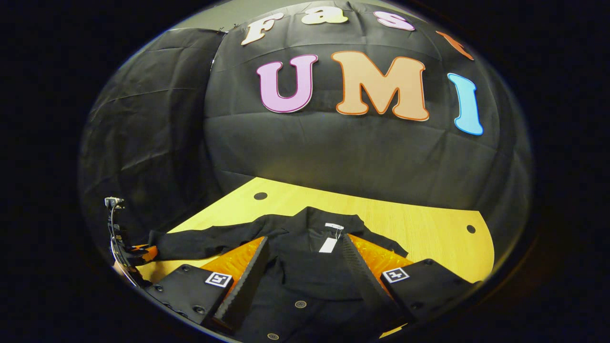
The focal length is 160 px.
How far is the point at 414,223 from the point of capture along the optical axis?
0.400 metres

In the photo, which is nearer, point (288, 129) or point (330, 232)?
point (330, 232)

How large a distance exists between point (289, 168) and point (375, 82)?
0.543 meters

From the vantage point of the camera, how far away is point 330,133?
55.8cm

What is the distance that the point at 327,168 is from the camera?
629mm

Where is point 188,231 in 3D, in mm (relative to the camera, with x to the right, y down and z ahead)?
(-340, 153, 358)

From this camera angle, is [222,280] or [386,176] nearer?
[222,280]

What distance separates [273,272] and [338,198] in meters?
0.387

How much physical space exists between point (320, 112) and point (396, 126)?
28.8cm

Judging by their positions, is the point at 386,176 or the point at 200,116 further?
the point at 200,116

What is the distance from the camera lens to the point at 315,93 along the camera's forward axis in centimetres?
50.5

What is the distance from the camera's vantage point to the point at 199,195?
2.940ft

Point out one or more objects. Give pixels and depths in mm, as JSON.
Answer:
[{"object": "black garment", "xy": [305, 267], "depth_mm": 290}]

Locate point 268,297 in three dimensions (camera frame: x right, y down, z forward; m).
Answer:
(-0.063, 0.237, 0.218)

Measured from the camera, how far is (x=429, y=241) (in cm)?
31.5

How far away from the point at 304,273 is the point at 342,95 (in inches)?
24.43

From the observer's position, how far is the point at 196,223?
427 mm

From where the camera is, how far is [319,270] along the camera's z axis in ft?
0.920
